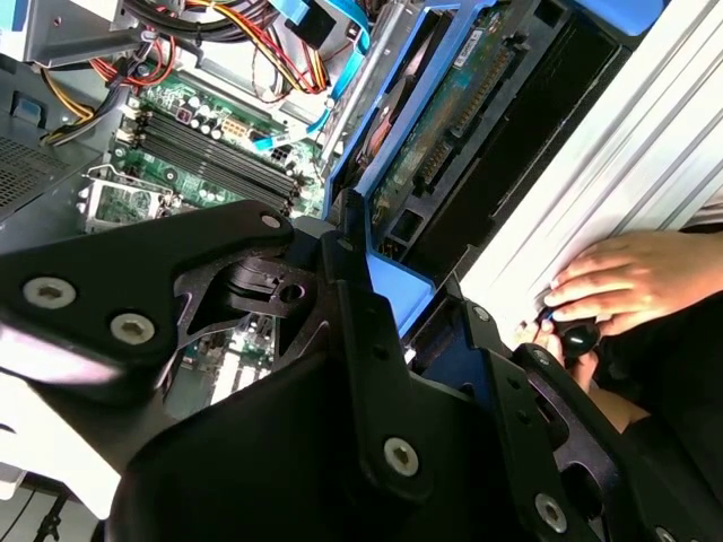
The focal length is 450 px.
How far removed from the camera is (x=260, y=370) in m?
0.488

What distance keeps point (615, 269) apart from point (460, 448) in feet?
1.382

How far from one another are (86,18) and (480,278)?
1.291 feet

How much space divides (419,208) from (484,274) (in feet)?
1.186

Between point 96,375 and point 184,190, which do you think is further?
point 184,190

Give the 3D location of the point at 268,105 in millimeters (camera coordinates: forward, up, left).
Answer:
(364, 133, 75)

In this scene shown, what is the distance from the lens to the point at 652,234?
17.58 inches

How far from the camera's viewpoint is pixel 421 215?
13.3 centimetres

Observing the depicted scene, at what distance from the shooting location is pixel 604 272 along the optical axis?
1.422 feet

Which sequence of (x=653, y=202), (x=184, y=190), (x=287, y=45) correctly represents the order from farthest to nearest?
(x=653, y=202) → (x=184, y=190) → (x=287, y=45)

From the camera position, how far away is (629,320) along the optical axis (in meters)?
0.459

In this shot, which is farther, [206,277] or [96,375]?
[206,277]

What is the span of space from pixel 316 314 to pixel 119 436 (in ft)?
0.155

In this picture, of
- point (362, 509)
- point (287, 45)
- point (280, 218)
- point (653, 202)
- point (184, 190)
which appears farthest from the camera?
point (653, 202)

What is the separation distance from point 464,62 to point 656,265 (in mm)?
398

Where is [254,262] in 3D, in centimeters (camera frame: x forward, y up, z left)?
(10.3, 0.1, 2.4)

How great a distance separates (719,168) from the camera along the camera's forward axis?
0.419 metres

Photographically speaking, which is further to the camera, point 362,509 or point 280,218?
point 280,218

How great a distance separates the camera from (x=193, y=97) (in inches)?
13.81

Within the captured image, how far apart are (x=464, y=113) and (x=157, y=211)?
0.348 metres

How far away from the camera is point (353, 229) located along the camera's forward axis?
0.132 m

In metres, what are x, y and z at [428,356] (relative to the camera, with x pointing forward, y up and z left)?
(0.130, -0.025, -0.020)

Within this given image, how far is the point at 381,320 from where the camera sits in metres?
0.093
